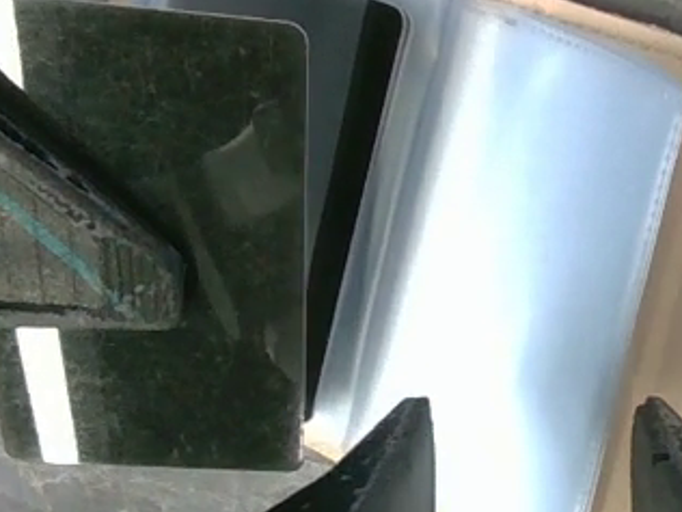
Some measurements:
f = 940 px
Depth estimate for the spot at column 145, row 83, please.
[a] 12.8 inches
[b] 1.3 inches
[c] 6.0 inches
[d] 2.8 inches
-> c
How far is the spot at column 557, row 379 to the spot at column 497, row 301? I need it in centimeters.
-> 1.8 centimeters
